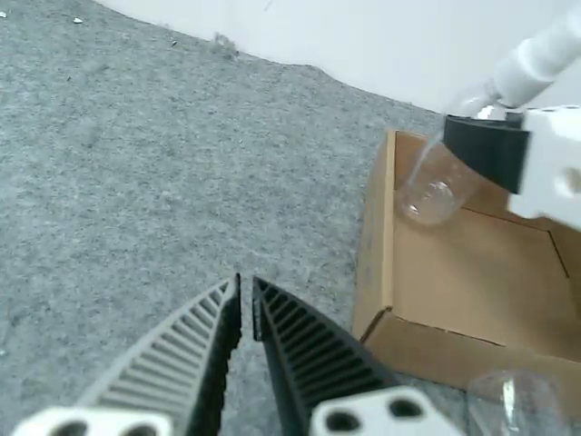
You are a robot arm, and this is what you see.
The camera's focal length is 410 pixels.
Checking: how far is the surface at (x=518, y=233) from my camera right now, in cm? Return JSON. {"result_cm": 31.1}
Checking: how far is the surface at (x=444, y=291) from my camera right now, in cm? Return JSON. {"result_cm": 26.3}
Checking: how far is the surface at (x=405, y=232) from my camera right now, in cm? Return JSON. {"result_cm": 29.1}
Checking: how far is the surface at (x=418, y=87) from my camera right now, in cm? Return JSON. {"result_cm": 44.3}
Checking: how far is the surface at (x=324, y=377) from my camera right now, in cm? Return JSON. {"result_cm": 9.0}
Checking: how far is the surface at (x=157, y=154) from my camera right now, in cm? Return JSON. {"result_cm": 29.7}
Could you work out the distance between the surface at (x=157, y=154) and the surface at (x=324, y=377), in cm? Return JSON. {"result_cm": 24.6}
does the surface at (x=507, y=150) exceed 9 cm in distance from the camera
Return JSON. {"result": true}
